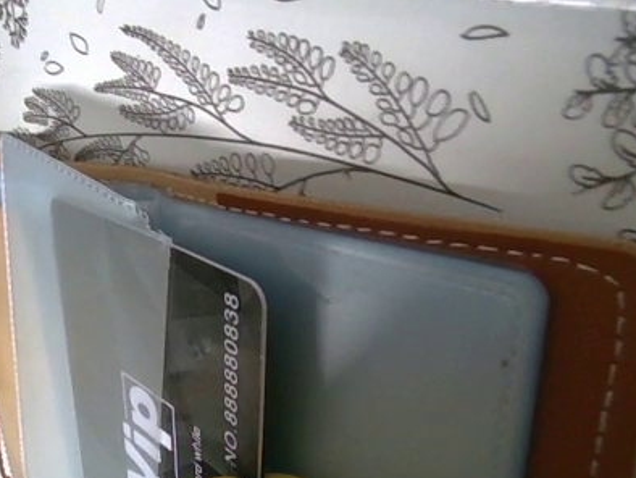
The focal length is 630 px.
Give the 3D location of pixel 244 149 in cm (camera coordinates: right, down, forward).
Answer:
(-1.1, -1.4, 9.8)

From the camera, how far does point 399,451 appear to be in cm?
8.5

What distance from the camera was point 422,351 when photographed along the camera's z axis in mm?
80

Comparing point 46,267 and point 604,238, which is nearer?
point 604,238

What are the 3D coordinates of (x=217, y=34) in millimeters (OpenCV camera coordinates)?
(-15, -31, 95)

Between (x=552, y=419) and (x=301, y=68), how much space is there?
0.180 ft

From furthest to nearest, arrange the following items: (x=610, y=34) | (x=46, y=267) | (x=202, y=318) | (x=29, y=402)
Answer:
(x=29, y=402) → (x=46, y=267) → (x=202, y=318) → (x=610, y=34)

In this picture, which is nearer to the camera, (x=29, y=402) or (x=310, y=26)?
(x=310, y=26)

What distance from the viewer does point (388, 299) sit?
0.08 metres

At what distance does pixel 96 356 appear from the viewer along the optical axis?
0.371 feet

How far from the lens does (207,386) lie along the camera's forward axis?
93mm

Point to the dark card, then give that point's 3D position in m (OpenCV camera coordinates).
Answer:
(199, 367), at (-0.018, 0.019, 0.094)

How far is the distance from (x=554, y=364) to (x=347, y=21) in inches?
1.91

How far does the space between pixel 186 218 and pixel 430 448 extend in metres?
0.05

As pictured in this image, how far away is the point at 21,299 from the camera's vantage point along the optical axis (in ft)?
0.42

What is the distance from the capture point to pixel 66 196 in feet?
0.35

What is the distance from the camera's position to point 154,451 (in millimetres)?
106

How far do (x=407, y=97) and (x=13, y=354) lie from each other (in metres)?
0.11
